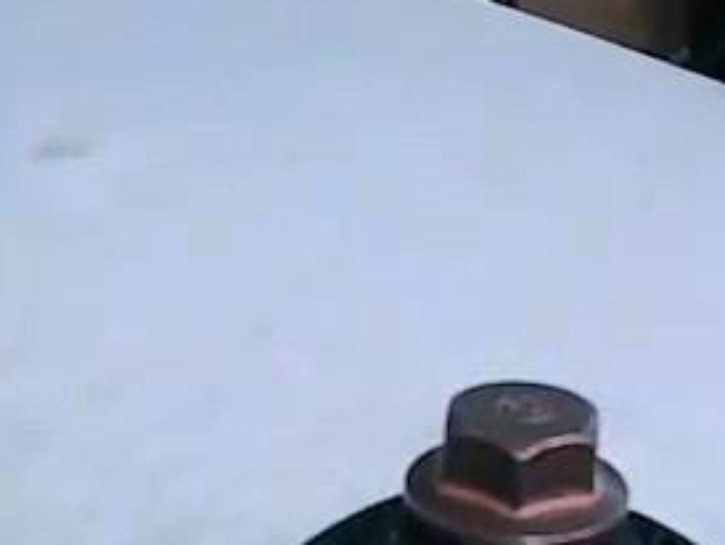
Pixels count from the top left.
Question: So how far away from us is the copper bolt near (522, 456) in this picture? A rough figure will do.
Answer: About 11 centimetres from the camera.

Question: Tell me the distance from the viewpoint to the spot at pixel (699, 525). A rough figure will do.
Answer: I'd estimate 26 centimetres.

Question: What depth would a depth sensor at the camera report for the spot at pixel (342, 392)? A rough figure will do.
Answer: Estimated at 30 centimetres.

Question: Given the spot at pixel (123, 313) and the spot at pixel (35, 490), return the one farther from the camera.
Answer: The spot at pixel (123, 313) is further.

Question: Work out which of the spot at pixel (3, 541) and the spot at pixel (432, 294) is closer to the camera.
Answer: Closer: the spot at pixel (3, 541)

